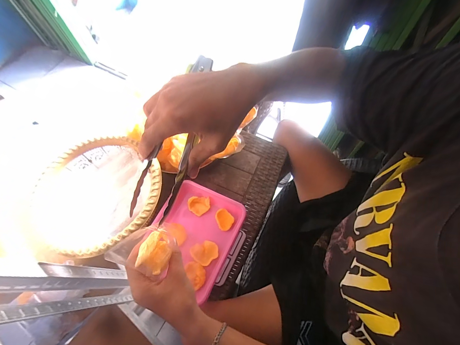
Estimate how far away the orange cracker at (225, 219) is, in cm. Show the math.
Endpoints: (216, 212), (231, 227)
Actual span ≈ 4.9 cm
Span in the image = √((231 − 216)² + (227 − 212)²) = 21 px
Focal length ≈ 220 px
Depth = focal length × actual span ÷ span in the image = 220 × 4.9 ÷ 21 = 51.3 cm
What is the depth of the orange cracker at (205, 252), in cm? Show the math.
Endpoints: (194, 260), (215, 243)
Actual span ≈ 5.9 cm
Span in the image = √((215 − 194)² + (260 − 243)²) = 27 px
Depth = focal length × actual span ÷ span in the image = 220 × 5.9 ÷ 27 = 48.1 cm
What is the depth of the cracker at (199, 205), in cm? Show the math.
Endpoints: (187, 206), (210, 206)
Actual span ≈ 5.4 cm
Span in the image = 210 − 187 = 23 px
Depth = focal length × actual span ÷ span in the image = 220 × 5.4 ÷ 23 = 51.7 cm
